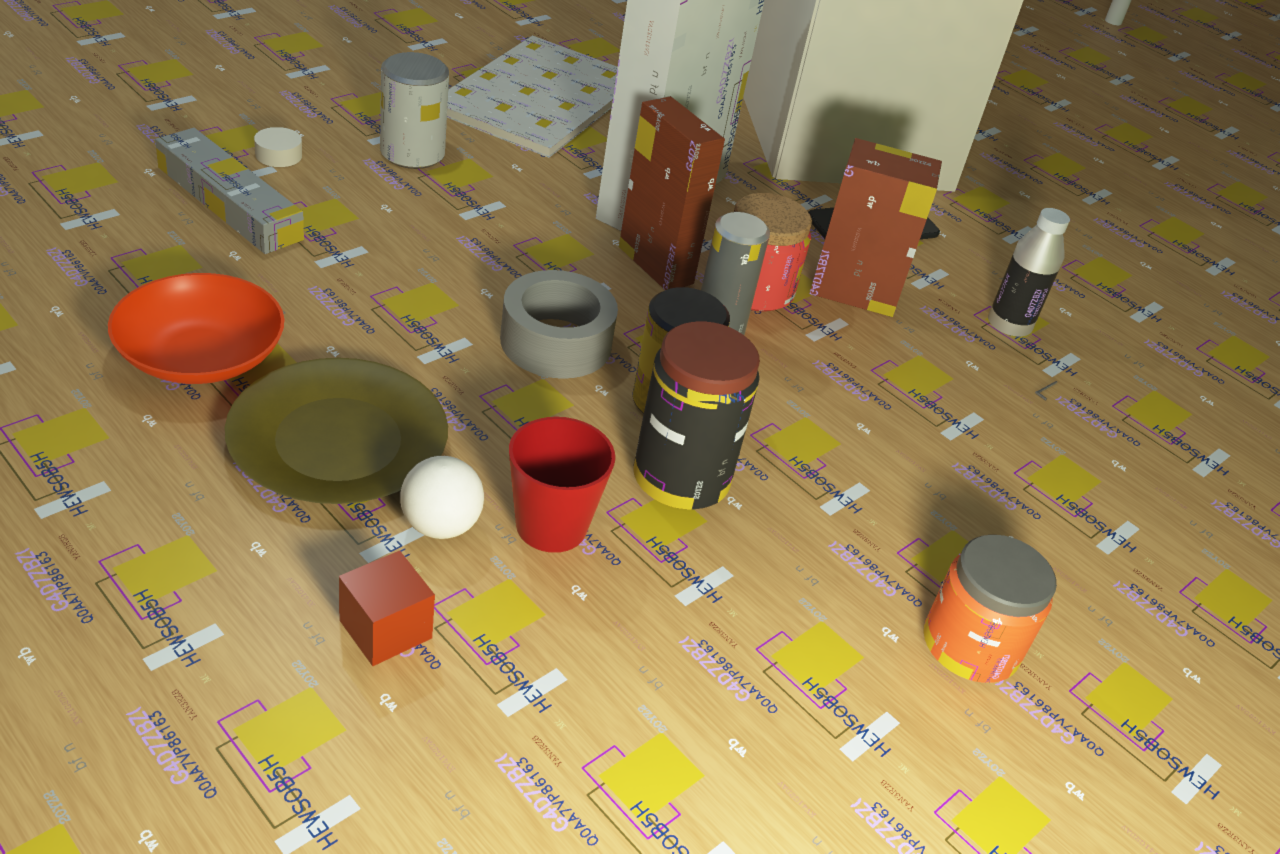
Operator: Straight-line distance, the cube seen at (386, 607) to the jar seen at (990, 608)? A rough figure will do.
Robot: 45 centimetres
Operator: Estimate how far from the lens the ball seen at (442, 497) is. A rough figure will do.
Robot: 99 centimetres
Operator: From the ball seen at (442, 497), how far is the cup seen at (558, 465)? A rough figure will do.
Robot: 11 centimetres
